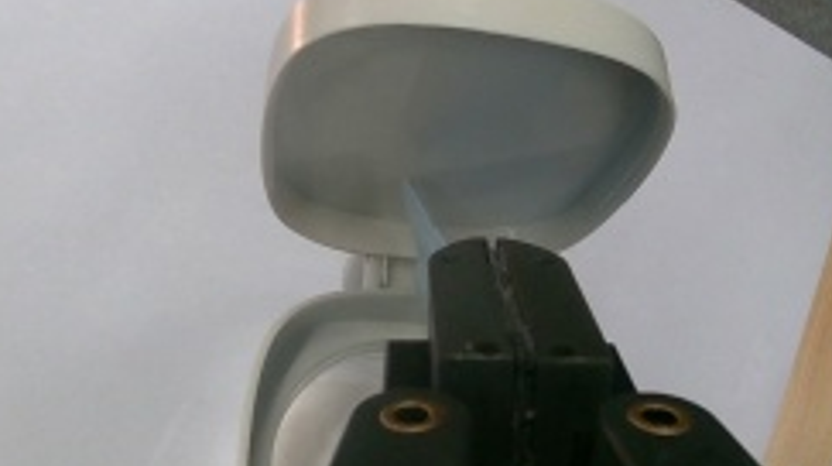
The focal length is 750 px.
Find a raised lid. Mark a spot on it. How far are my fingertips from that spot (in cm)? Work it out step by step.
Where the fingertips would meet: at (508, 335), depth ≈ 11.2 cm
Raised lid: at (470, 118), depth ≈ 14.1 cm
Ahead = object depth - fingertip depth = 14.1 - 11.2 = 2.9 cm
Right of the fingertips ≈ -0.4 cm
Down from the fingertips ≈ -4.1 cm
Total distance = √(ahead² + right² + down²) = √(2.9² + (-0.4)² + (-4.1)²) = 5.0 cm
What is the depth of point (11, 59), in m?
0.285
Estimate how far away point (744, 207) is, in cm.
34.6
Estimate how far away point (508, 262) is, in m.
0.123
